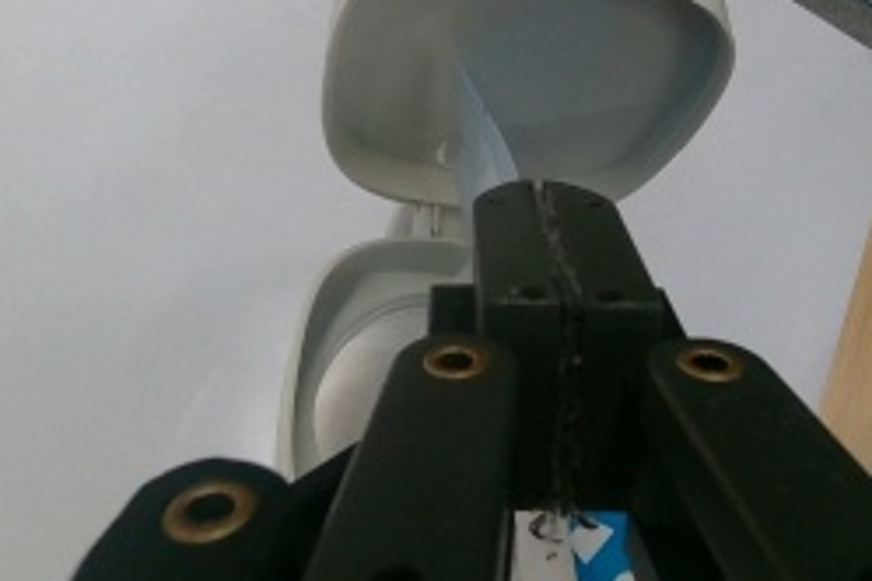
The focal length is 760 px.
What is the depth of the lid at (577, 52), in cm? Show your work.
Real size: about 7.2 cm
Edges: (330, 52), (730, 52)
Size in the image = 730 - 330 = 400 px
Depth = focal length * real size / size in the image = 760 * 7.2 / 400 = 13.7 cm
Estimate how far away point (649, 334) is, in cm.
8.9
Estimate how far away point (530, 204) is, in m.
0.124
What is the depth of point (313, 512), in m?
0.066
